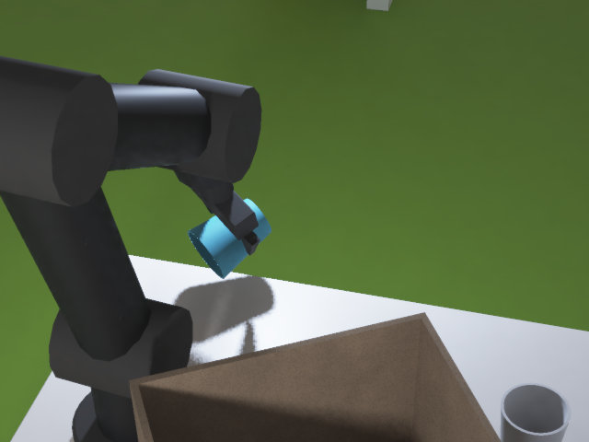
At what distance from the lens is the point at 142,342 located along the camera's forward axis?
1.104 metres

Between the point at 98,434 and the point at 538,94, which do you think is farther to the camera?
the point at 538,94

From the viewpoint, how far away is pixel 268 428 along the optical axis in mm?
1121

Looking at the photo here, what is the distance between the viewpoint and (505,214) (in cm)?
258.2

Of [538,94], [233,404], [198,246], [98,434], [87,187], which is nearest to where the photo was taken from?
[87,187]

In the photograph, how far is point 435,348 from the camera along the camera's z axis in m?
1.065

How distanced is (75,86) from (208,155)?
336 millimetres

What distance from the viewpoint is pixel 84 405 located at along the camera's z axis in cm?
125.1

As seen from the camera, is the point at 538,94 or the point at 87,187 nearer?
the point at 87,187

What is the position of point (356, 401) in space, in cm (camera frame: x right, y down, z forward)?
(6.5, 18.7, 113.7)

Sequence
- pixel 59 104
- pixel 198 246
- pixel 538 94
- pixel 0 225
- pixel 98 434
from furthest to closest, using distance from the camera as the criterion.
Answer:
pixel 538 94 > pixel 0 225 > pixel 198 246 > pixel 98 434 > pixel 59 104

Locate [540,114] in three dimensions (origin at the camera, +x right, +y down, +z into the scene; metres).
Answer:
(0.655, -0.283, 2.912)

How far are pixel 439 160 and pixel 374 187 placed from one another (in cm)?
20.2

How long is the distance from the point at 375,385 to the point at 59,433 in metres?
0.388

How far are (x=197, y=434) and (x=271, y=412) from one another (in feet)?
0.253

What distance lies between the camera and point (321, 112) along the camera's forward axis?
293.1cm

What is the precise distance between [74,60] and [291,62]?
62.8 centimetres

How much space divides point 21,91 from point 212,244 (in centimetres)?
57.3

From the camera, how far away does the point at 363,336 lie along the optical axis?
108.0 cm

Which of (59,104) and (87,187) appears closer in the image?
(59,104)

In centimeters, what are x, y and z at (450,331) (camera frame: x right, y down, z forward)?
(19.8, 14.0, 138.7)

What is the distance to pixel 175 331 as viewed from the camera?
1143mm

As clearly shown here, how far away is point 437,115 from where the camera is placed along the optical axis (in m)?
2.914
